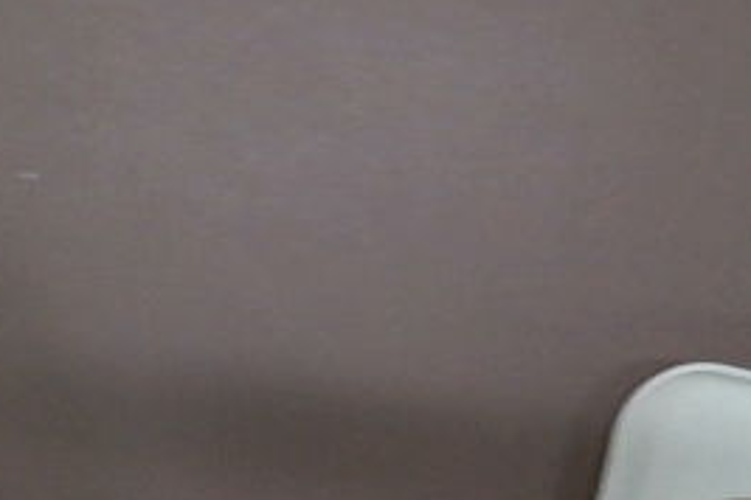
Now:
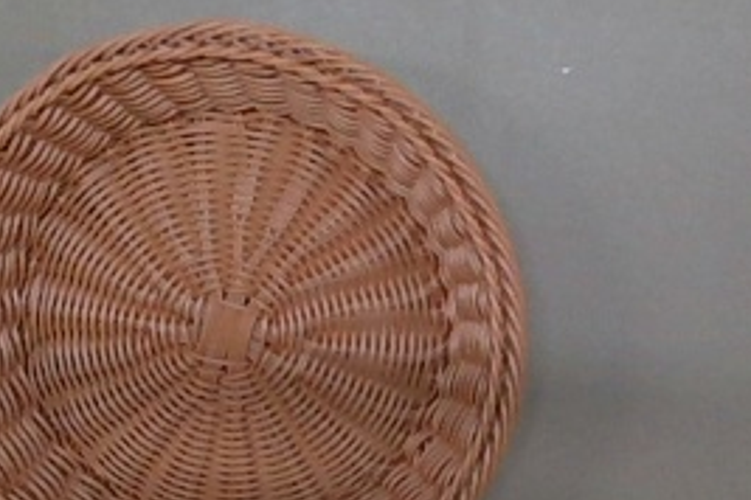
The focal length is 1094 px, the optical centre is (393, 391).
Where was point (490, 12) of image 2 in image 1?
out of view
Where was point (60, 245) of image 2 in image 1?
out of view
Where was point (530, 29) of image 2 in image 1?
out of view
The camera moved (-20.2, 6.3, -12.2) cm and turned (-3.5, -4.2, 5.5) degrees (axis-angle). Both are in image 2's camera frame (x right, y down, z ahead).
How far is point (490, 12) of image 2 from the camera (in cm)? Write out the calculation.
In image 1: out of view, so can't triangulate
Estimated depth ≈ 53.5 cm
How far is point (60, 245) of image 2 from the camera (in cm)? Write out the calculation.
In image 1: out of view, so can't triangulate
Estimated depth ≈ 55.6 cm
